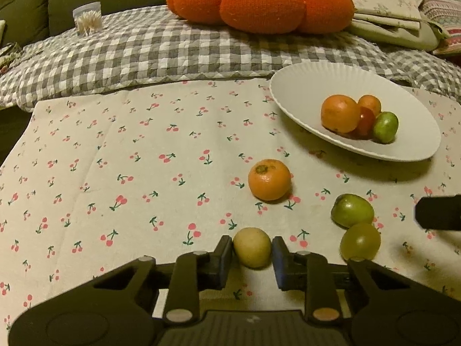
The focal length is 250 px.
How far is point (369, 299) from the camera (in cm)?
6.3
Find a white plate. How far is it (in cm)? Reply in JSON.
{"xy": [299, 92], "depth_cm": 29.2}
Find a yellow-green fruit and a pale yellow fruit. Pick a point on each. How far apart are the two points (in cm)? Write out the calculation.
Yellow-green fruit: at (360, 241), depth ≈ 16.3 cm
Pale yellow fruit: at (252, 247), depth ≈ 15.0 cm
Offset across the image ≈ 7.7 cm
Depth offset = 16.3 - 15.0 = 1.3 cm
Total distance = √(offset across the image² + depth offset²) = √(7.7² + 1.3²) = 7.8 cm
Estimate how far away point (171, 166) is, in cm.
23.1
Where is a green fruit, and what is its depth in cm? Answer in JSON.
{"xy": [352, 210], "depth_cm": 18.1}
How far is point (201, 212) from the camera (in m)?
0.197
